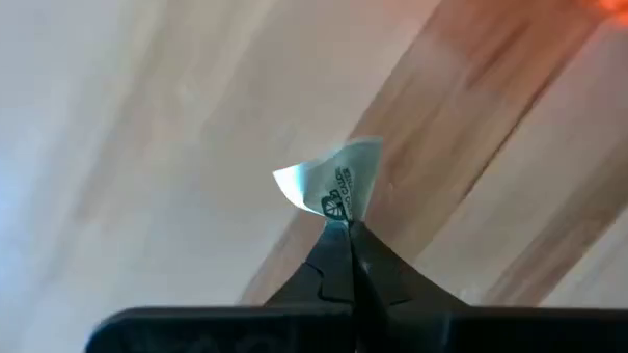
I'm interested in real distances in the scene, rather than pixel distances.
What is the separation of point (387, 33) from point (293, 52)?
0.03 meters

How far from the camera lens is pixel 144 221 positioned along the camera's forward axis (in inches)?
4.81

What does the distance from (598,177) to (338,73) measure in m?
0.09

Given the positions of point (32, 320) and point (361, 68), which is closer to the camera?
point (361, 68)

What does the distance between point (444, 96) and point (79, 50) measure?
0.12 meters

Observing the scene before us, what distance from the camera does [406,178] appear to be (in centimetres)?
11.2

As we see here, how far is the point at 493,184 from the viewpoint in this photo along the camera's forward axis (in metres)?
0.11

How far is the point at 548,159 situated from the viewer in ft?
0.35

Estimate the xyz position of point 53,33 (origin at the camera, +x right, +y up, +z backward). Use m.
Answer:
(-0.088, 0.048, -0.115)

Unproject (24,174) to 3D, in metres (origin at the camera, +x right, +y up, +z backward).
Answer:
(-0.106, 0.001, -0.123)

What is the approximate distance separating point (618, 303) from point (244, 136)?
0.14m

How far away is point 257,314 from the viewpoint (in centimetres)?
3.5

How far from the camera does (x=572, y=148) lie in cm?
10.6

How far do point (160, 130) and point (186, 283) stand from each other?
0.186 ft

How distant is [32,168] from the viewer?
0.12m

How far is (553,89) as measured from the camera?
0.10 meters

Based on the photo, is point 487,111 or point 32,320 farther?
point 32,320

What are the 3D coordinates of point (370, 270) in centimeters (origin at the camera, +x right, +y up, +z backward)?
(1.2, -2.1, -7.3)

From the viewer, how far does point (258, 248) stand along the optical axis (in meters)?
0.12

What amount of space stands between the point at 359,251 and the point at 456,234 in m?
0.05
